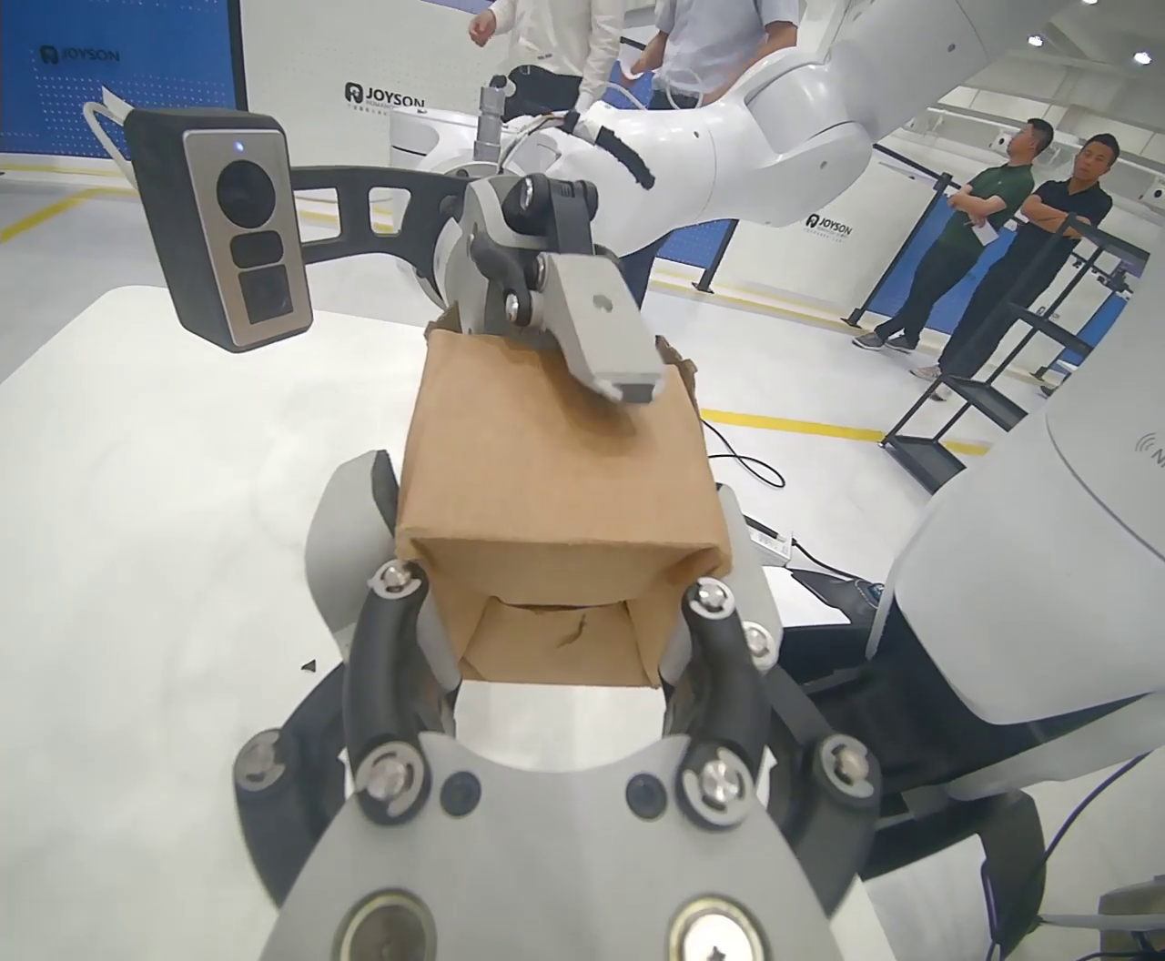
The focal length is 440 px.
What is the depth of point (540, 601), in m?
0.118
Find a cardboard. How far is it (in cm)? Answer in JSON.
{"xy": [560, 519], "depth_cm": 9.7}
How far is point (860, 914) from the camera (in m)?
0.219
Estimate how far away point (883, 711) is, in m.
0.584
